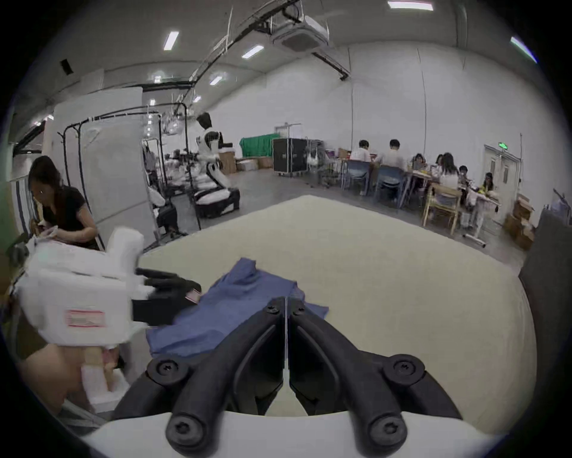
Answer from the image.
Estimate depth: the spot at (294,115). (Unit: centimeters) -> Approximately 646.3 centimeters
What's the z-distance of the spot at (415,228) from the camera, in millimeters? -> Approximately 948 millimeters
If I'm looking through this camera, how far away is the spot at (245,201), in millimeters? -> Approximately 3266 millimeters
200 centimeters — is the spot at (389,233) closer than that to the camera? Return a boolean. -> True
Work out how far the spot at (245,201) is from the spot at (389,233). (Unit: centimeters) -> Approximately 282.8 centimeters
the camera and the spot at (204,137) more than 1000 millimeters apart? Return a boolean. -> True
